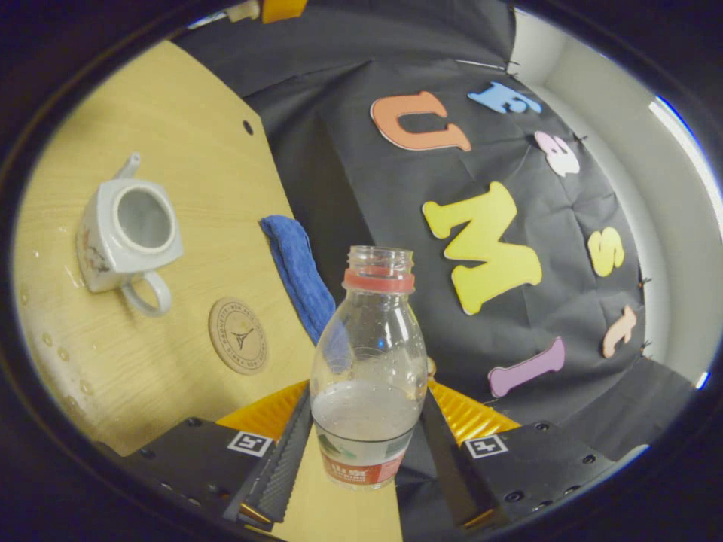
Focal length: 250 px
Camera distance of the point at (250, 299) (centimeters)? It's 30 cm away.
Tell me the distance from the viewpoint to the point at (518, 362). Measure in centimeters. Roughly 57 cm from the viewpoint.
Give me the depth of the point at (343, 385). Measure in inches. Roughly 4 in.
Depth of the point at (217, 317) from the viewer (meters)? Around 0.21 m.
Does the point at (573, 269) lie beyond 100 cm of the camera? No.
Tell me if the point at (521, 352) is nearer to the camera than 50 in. Yes.
